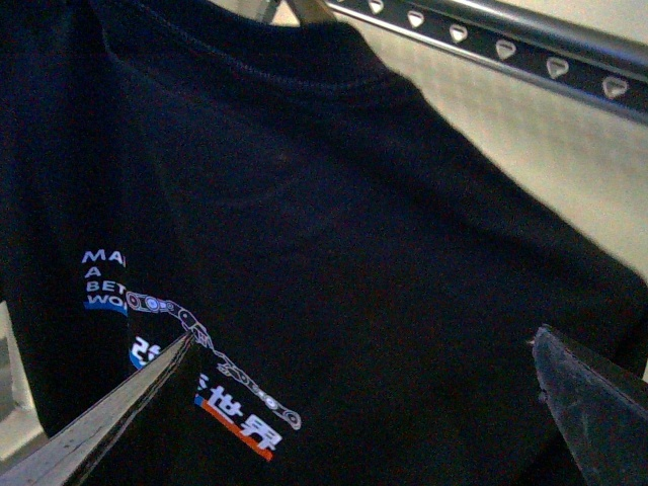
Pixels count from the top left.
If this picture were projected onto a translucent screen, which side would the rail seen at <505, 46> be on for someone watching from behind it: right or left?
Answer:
left
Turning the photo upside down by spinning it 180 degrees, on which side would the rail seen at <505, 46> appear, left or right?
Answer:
left
